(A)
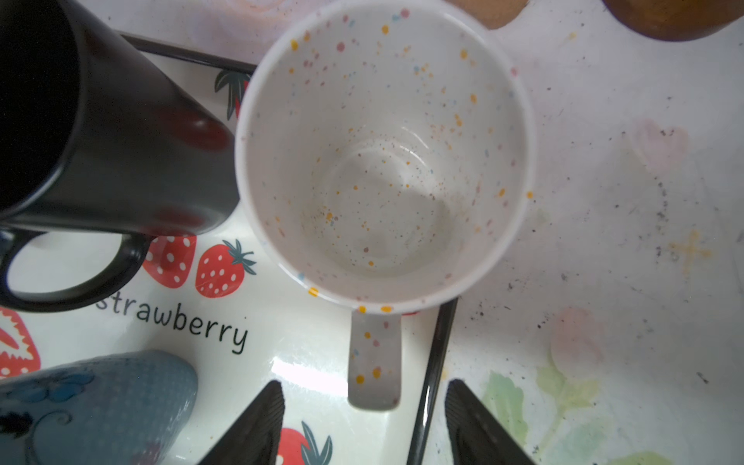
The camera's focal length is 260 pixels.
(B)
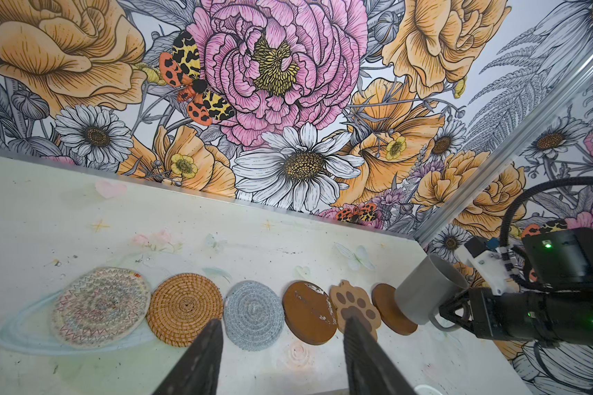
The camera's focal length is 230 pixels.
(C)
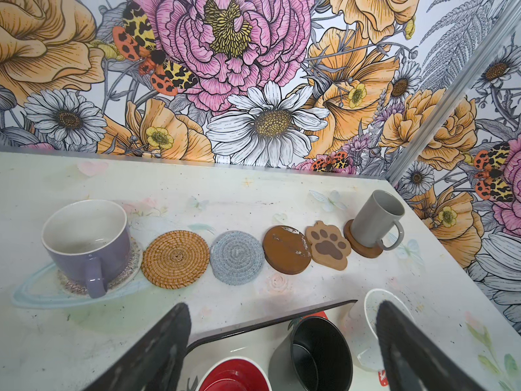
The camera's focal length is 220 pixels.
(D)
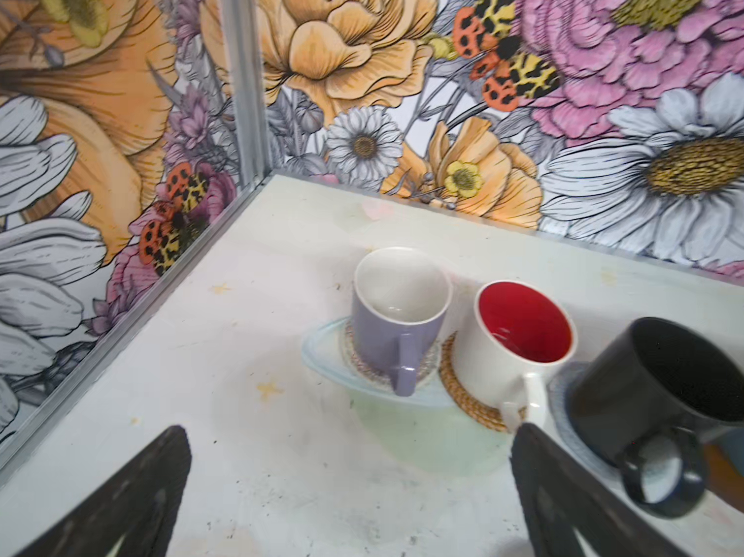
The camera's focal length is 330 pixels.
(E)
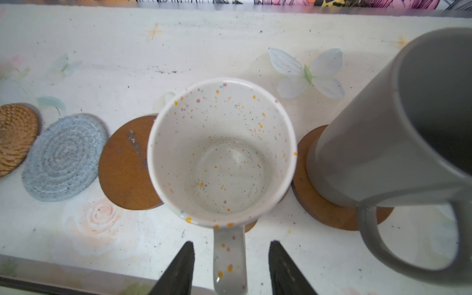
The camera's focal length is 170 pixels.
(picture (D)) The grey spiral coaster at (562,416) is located 31.0 centimetres from the end effector's fingertips.
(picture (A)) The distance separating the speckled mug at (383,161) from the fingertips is 12.4 centimetres.
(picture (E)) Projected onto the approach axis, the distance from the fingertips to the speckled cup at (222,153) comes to 10.8 centimetres.
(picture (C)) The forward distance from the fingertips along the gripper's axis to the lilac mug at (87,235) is 21.8 centimetres.
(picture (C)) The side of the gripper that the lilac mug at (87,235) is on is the left.
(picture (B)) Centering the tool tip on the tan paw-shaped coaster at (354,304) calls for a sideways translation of 15.1 centimetres to the right.
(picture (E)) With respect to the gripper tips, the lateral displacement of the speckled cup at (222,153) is 0.8 centimetres to the left.
